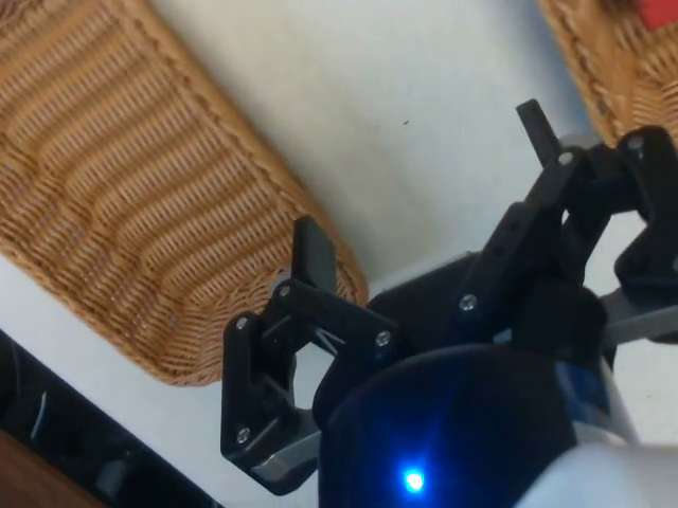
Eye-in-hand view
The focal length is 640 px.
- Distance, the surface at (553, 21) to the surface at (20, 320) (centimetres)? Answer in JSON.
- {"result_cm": 48.6}
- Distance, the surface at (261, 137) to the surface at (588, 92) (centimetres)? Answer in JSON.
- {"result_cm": 20.3}
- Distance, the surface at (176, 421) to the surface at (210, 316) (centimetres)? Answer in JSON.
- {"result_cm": 17.4}
